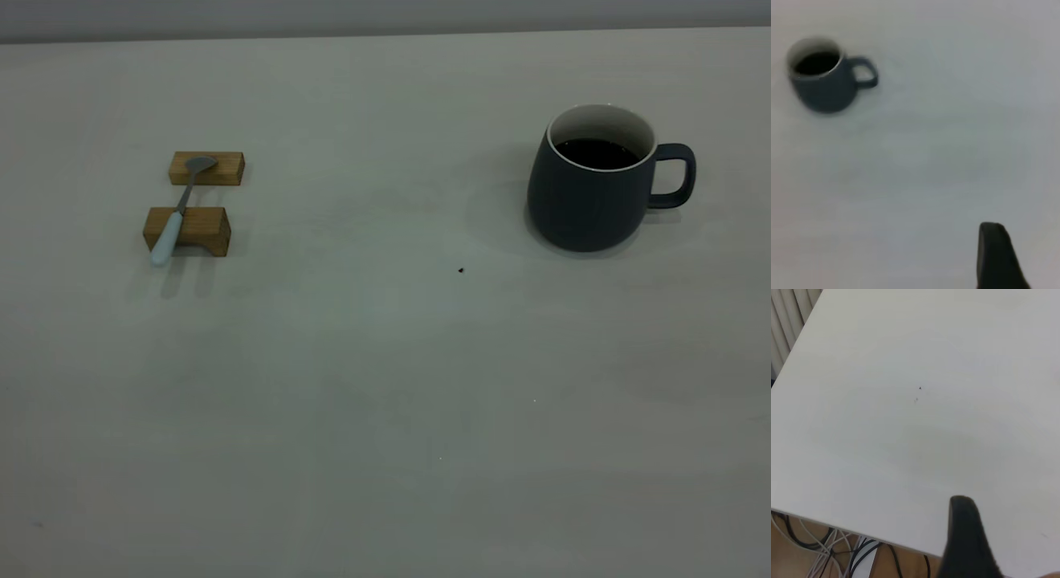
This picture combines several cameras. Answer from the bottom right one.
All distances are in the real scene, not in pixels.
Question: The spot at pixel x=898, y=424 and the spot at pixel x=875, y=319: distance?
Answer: 20.9 cm

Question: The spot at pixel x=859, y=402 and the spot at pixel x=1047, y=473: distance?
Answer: 28.8 cm

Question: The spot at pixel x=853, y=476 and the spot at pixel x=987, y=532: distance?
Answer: 19.2 cm

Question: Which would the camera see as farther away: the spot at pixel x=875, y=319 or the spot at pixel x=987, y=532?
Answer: the spot at pixel x=875, y=319

